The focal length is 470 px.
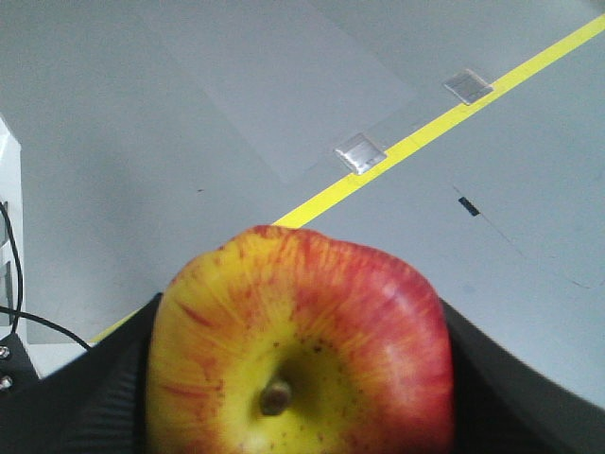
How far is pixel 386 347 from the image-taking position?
0.089 meters

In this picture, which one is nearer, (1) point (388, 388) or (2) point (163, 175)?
(1) point (388, 388)

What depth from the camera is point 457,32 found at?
5.433 ft

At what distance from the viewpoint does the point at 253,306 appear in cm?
9.1

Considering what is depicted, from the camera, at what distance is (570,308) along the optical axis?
3.757 ft

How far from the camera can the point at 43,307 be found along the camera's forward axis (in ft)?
3.772

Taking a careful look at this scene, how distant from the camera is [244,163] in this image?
1369 mm

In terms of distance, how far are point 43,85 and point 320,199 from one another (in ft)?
3.221

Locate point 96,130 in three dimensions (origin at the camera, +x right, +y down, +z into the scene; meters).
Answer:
(-0.622, -0.246, 1.426)

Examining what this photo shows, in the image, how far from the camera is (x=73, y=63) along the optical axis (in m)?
1.568

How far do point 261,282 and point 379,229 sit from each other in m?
1.189

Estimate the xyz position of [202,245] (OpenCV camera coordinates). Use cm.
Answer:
(-26.3, 8.8, 123.4)

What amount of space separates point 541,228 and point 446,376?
1.317m

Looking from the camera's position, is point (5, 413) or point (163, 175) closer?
point (5, 413)

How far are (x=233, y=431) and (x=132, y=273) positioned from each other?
3.904ft

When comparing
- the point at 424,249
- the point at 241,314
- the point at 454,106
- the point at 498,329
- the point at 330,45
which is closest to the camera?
the point at 241,314

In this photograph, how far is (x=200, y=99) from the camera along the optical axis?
1492mm

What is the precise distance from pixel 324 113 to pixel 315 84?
0.126 meters

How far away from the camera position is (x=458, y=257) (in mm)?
1216

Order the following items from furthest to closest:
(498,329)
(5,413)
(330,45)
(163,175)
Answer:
(330,45)
(163,175)
(498,329)
(5,413)

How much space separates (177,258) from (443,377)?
118.5 cm

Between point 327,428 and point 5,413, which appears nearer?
point 5,413

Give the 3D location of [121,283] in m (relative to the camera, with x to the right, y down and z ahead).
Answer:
(-0.455, 0.179, 1.183)
